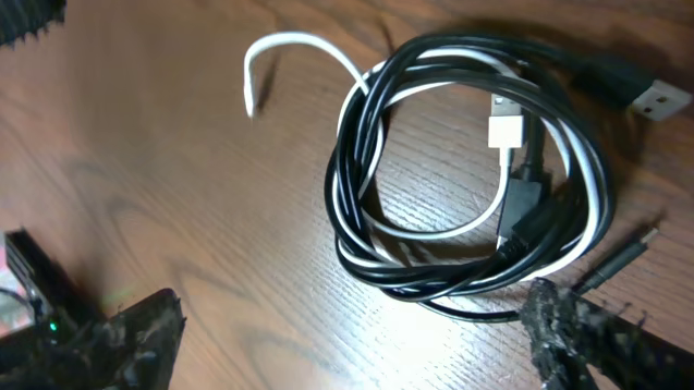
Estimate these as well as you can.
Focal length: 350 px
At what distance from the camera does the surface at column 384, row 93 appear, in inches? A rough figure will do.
6 inches.
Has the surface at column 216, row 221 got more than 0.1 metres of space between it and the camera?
Yep.
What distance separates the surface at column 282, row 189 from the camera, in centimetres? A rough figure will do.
23 centimetres.
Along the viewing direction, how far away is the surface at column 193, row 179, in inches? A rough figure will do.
11 inches.
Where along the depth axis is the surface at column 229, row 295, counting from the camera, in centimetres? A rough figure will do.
28 centimetres.
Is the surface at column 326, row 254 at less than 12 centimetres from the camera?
Nope.
